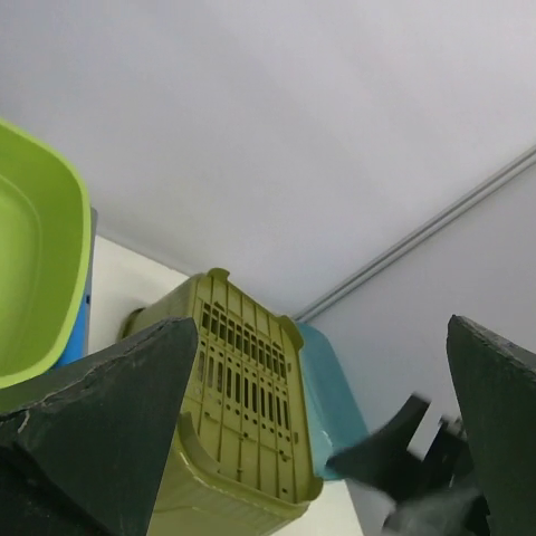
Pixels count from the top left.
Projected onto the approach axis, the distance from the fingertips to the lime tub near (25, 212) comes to ten inches.
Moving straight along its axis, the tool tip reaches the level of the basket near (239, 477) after two inches.
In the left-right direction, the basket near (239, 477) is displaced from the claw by four inches to the left.
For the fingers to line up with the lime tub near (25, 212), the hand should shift twelve inches to the left.
